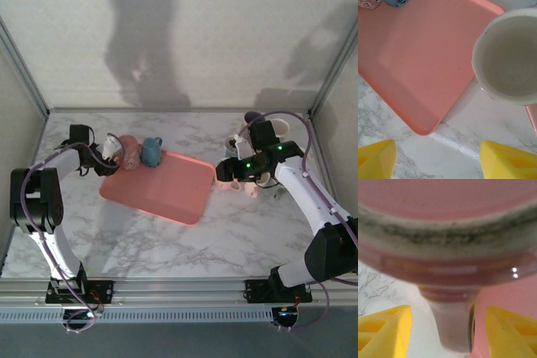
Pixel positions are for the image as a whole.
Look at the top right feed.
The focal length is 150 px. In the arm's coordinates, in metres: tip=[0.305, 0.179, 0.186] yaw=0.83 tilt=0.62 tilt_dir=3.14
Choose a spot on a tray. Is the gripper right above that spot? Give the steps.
Tray: pixel (411, 63)
Going straight down, the gripper lands at: (482, 113)
Error right in the image ≈ -0.144 m
Error up in the image ≈ 0.096 m
Image right, in the arm's axes = (cos(yaw), sin(yaw)) = (cos(0.83), sin(0.83)) = (0.675, 0.738)
Image up, in the arm's axes = (-sin(yaw), cos(yaw)) = (-0.738, 0.675)
Move = error right * image right + error up * image up = -0.144 * (0.675, 0.738) + 0.096 * (-0.738, 0.675) = (-0.168, -0.041) m
Target = tip + move = (0.305, 0.179) + (-0.168, -0.041) = (0.137, 0.138) m
Distance to move = sqrt((-0.168)^2 + (-0.041)^2) = 0.173 m
Lined up (within 0.02 m)? 0.173 >= 0.02, so no
